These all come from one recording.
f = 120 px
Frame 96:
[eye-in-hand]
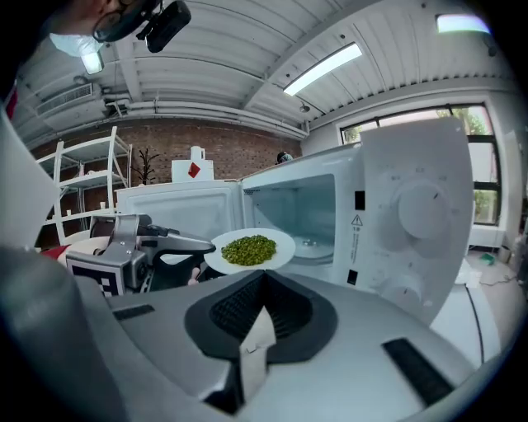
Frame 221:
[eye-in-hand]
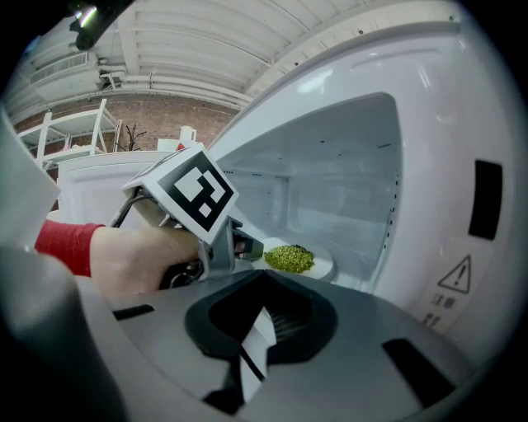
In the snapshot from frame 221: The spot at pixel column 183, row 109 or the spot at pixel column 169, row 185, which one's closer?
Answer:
the spot at pixel column 169, row 185
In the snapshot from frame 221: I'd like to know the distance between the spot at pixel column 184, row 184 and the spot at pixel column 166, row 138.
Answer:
7.0 ft
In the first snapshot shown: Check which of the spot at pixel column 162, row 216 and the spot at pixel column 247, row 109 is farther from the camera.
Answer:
the spot at pixel column 247, row 109
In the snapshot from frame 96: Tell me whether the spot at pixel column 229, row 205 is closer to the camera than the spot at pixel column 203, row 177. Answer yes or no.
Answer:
yes
